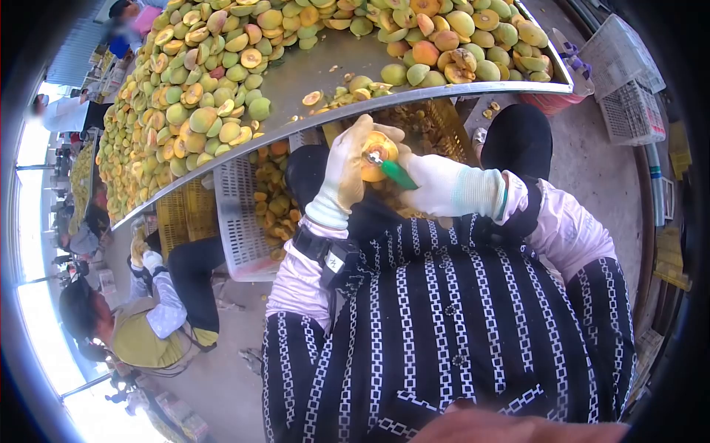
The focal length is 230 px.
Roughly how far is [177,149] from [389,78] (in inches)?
23.33

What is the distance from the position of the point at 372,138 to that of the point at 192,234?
916 millimetres

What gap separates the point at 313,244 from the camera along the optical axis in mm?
282

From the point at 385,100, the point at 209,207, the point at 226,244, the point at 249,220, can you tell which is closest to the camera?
the point at 385,100

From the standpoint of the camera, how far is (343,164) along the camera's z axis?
0.827 feet

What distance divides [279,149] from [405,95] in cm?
62.2

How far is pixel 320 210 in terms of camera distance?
0.914ft

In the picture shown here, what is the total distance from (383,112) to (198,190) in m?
0.913

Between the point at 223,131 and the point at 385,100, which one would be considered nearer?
the point at 385,100

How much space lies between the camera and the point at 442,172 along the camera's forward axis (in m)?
0.217

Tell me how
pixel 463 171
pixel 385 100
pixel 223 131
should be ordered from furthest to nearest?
pixel 223 131, pixel 385 100, pixel 463 171

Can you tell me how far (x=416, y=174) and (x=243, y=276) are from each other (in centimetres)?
69.5

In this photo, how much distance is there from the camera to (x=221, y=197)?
709 millimetres

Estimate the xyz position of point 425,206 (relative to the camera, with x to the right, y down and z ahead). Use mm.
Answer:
(79, -18, 236)

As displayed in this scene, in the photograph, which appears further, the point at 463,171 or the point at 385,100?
the point at 385,100

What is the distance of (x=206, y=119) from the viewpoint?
17.21 inches

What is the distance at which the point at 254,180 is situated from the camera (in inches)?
35.53

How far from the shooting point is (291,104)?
18.96 inches

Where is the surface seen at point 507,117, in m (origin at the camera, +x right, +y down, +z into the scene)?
(0.300, -0.203, 0.325)

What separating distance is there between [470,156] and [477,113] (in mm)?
390

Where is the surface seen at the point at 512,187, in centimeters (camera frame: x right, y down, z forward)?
(16.0, -3.5, 18.4)

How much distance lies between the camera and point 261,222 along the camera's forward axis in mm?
885
